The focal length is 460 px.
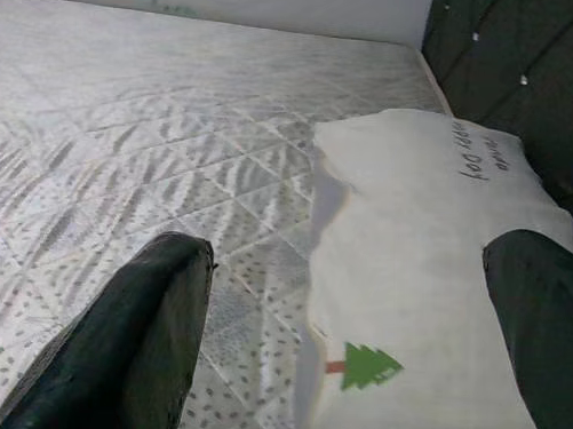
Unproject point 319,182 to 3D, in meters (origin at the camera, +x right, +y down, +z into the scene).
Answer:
(0.042, -0.039, 0.568)

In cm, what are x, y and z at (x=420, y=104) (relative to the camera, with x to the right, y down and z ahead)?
(29.9, -24.5, 101.8)

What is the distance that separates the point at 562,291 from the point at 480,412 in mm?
277

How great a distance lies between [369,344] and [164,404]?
0.298 meters

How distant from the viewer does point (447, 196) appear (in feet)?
1.503

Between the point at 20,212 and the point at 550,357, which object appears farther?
the point at 20,212

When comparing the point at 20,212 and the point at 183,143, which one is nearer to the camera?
the point at 20,212

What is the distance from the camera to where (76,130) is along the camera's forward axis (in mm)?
807

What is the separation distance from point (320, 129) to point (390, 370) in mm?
435

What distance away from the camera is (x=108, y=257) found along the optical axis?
576mm

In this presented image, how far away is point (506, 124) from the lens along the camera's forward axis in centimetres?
74.7

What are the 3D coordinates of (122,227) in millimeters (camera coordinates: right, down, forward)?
(-214, 17, 623)

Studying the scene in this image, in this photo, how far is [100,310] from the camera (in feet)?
0.226

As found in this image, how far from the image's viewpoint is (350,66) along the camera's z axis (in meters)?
1.160

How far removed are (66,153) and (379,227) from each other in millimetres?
539

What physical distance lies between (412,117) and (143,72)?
0.642 meters

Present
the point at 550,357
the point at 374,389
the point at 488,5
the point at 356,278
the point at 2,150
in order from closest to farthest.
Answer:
the point at 550,357 → the point at 374,389 → the point at 356,278 → the point at 2,150 → the point at 488,5

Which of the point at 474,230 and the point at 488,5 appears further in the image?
the point at 488,5

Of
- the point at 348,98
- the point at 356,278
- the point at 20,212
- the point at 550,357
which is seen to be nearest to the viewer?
the point at 550,357

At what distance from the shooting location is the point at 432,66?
1.181m

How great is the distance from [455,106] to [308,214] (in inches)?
19.82

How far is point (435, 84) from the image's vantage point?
1.118 m

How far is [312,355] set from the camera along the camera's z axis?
383 mm
